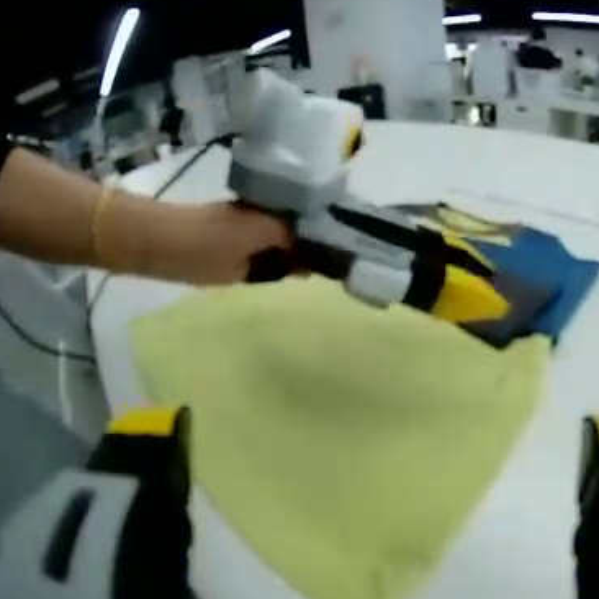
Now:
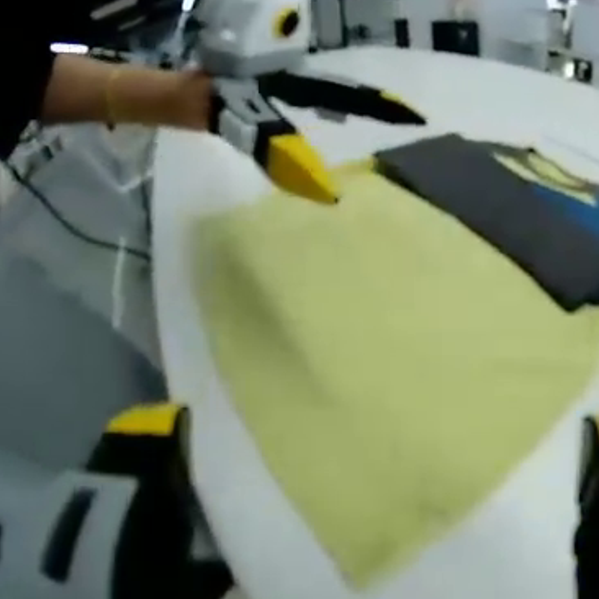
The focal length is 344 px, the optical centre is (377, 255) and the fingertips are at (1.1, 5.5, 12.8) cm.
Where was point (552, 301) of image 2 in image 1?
[482, 343]
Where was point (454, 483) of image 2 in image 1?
[423, 527]
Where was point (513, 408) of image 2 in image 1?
[463, 449]
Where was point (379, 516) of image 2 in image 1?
[359, 567]
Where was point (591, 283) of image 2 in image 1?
[517, 318]
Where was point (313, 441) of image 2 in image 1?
[281, 512]
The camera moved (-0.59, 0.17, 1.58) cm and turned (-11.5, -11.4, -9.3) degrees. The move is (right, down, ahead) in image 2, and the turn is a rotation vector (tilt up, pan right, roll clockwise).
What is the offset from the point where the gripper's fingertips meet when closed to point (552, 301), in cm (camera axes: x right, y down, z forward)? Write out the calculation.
Same point in image 1: (482, 343)
Lens distortion: too large to triangulate
Depth ≈ 23.4 cm
Right of the camera ≈ 13.1 cm
Down from the camera ≈ 3.5 cm
From the fingertips = (right, down, depth) - fingertips = (13.1, 3.5, 23.4) - (1.1, 5.5, 12.8) = (12.0, -2.0, 10.6) cm
Between the fingers? no
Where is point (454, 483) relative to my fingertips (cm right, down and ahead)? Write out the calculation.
Same point in image 1: (423, 527)
Lens distortion: too large to triangulate
Depth ≈ 14.8 cm
Right of the camera ≈ 4.0 cm
Down from the camera ≈ 12.0 cm
From the fingertips = (right, down, depth) - fingertips = (4.0, 12.0, 14.8) - (1.1, 5.5, 12.8) = (2.9, 6.5, 2.0) cm
Between the fingers? no
